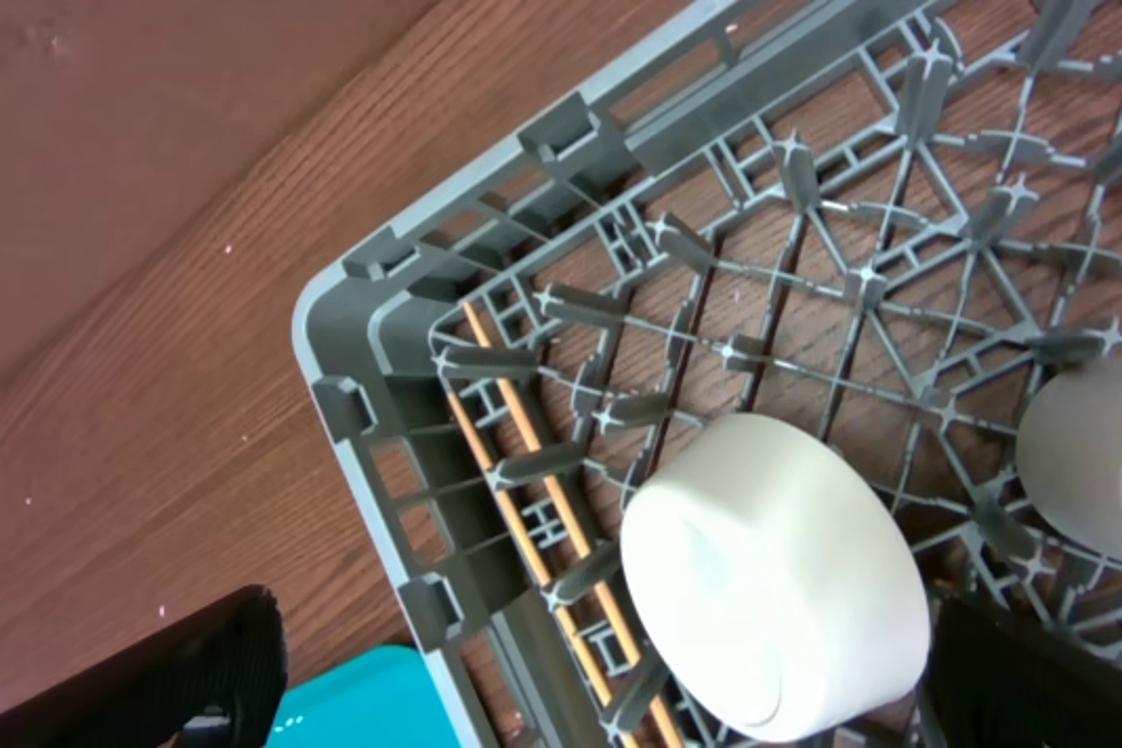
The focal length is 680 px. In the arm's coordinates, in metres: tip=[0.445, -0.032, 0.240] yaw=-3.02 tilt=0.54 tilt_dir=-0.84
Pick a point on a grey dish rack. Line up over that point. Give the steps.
Grey dish rack: pixel (627, 282)
Going straight down, the gripper lands at: (739, 487)
Gap right in the image ≈ -0.071 m
Gap up in the image ≈ 0.081 m
Image right, in the arm's axes = (cos(yaw), sin(yaw)) = (cos(-3.02), sin(-3.02)) = (-0.993, -0.121)
Image up, in the arm's axes = (-sin(yaw), cos(yaw)) = (0.121, -0.993)
Move = gap right · image right + gap up · image up = -0.071 · (-0.993, -0.121) + 0.081 · (0.121, -0.993) = (0.080, -0.072) m
Goal = tip + move = (0.445, -0.032) + (0.080, -0.072) = (0.525, -0.104) m
Length of the move = √(0.080² + (-0.072)²) = 0.108 m
Lined up to begin with (within 0.02 m)? 0.108 ≥ 0.02, so no
